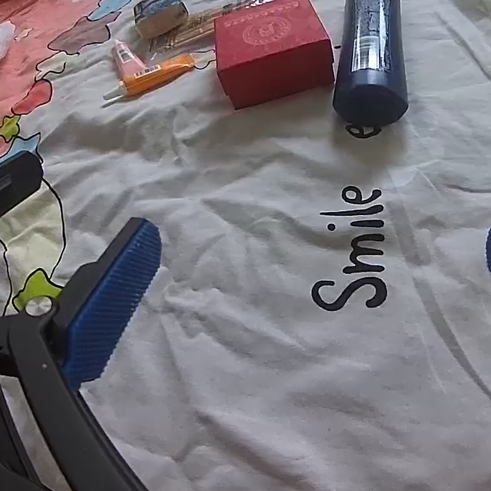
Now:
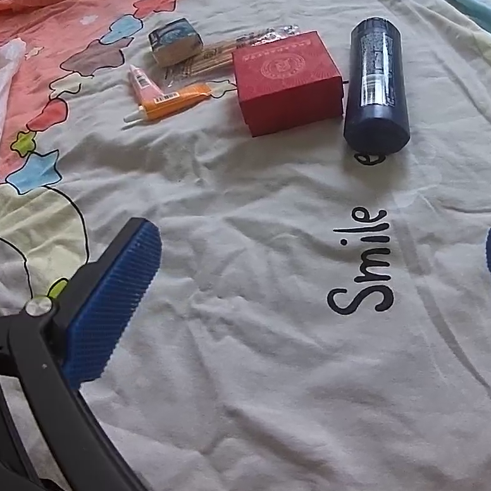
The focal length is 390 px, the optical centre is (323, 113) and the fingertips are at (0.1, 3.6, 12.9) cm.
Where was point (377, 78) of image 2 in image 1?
[371, 40]
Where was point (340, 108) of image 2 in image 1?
[330, 75]
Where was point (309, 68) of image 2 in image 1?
[294, 32]
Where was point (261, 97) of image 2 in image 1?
[241, 65]
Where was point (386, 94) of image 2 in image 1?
[381, 58]
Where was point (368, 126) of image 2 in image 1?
[360, 94]
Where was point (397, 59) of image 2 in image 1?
[395, 20]
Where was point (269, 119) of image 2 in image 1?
[252, 90]
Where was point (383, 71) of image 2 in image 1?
[378, 33]
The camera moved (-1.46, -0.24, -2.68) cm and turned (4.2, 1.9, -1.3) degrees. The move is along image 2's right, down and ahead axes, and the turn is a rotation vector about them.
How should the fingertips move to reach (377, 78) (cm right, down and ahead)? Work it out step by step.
In image 1: (371, 40)
Lens distortion: small
Corrected for the turn = (371, 40) rotated by (-4.2, -1.9, 1.3) degrees = (359, 70)
Shift in x = 359 − 377 = -18 px
Pixels from centre = 359 − 323 = 36 px
Depth = (focal length × move right − pixels from centre × move ahead) / shift = (390 × (-1.46) − 36 × (-2.68)) / (-18) = (-569.4 − (-96.48)) / (-18) = -472.92 / (-18) = 26.3 cm
Right of the camera = (x − centre x) × depth / focal length = (377 − 323) × 26.3 / 390 = 3.6 cm
Down from the camera = (y − centre y) × depth / focal length = (78 − 113) × 26.3 / 390 = -2.4 cm
Offset = (right, down, depth) − fingertips = (3.6, -2.4, 26.3) − (0.1, 3.6, 12.9) = (3.5, -6.0, 13.4) cm
Would the fingertips close on that exact spot? no
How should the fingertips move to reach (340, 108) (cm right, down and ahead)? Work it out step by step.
In image 1: (330, 75)
Lens distortion: small
Corrected for the turn = (330, 75) rotated by (-4.2, -1.9, 1.3) degrees = (318, 104)
Shift in x = 318 − 340 = -22 px
Pixels from centre = 318 − 323 = -5 px
Depth = (focal length × move right − pixels from centre × move ahead) / shift = (390 × (-1.46) − (-5) × (-2.68)) / (-22) = (-569.4 − 13.4) / (-22) = -582.8 / (-22) = 26.5 cm
Right of the camera = (x − centre x) × depth / focal length = (340 − 323) × 26.5 / 390 = 1.2 cm
Down from the camera = (y − centre y) × depth / focal length = (108 − 113) × 26.5 / 390 = -0.3 cm
Offset = (right, down, depth) − fingertips = (1.2, -0.3, 26.5) − (0.1, 3.6, 12.9) = (1.1, -3.9, 13.6) cm
Would the fingertips close on that exact spot? no
